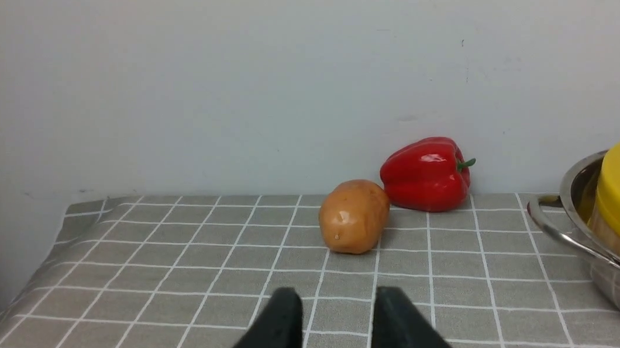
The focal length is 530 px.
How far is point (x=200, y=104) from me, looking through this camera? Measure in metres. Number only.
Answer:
0.573
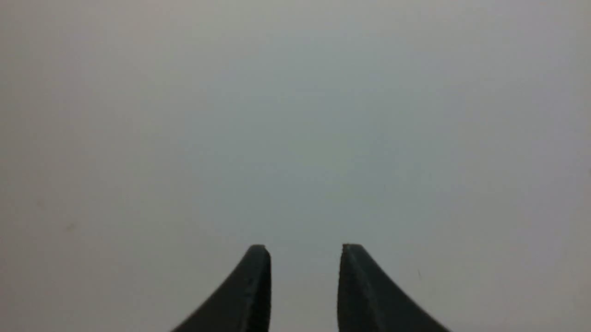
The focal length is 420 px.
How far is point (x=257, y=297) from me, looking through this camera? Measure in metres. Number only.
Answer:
0.089
